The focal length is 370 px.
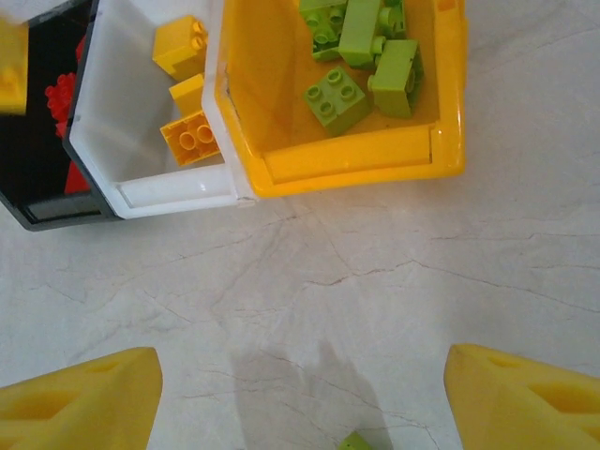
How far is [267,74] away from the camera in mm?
235

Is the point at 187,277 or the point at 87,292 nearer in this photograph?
the point at 187,277

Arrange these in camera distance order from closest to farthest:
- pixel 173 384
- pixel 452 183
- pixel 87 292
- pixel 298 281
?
1. pixel 452 183
2. pixel 298 281
3. pixel 173 384
4. pixel 87 292

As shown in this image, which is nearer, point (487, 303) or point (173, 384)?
point (487, 303)

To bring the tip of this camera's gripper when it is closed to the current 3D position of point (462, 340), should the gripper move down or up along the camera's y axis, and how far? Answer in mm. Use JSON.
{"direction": "down", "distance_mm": 24}

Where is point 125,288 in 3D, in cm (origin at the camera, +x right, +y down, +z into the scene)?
(-14.0, 5.1, 30.2)

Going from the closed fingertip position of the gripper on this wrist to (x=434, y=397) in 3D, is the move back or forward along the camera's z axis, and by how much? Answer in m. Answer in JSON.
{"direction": "forward", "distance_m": 0.096}

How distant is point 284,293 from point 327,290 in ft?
0.098

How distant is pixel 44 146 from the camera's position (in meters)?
0.341

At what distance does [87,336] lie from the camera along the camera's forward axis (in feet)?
1.006

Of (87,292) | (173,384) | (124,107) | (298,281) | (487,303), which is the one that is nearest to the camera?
(487,303)

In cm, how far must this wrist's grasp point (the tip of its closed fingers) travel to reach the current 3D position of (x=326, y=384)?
13.5

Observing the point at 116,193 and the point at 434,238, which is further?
the point at 116,193

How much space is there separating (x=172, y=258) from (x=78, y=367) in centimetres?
21.6

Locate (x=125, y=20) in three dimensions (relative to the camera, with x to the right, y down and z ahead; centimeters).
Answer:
(-13.4, -16.2, 28.6)

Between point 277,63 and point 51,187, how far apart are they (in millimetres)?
248

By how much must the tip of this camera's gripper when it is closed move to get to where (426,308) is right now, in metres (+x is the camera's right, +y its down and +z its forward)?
(0.070, 0.010, 0.109)

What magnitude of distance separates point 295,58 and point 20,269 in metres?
0.341

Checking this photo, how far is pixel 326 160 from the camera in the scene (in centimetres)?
20.2

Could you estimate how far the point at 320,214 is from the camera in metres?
0.243

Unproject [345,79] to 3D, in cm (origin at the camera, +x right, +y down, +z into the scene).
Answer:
(3.1, -9.3, 23.2)

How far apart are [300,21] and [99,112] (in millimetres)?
165

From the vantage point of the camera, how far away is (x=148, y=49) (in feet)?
1.006

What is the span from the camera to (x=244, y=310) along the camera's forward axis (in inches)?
9.80

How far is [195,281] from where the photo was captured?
0.895 feet

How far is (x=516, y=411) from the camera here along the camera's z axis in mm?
64

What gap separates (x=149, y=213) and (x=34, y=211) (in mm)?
132
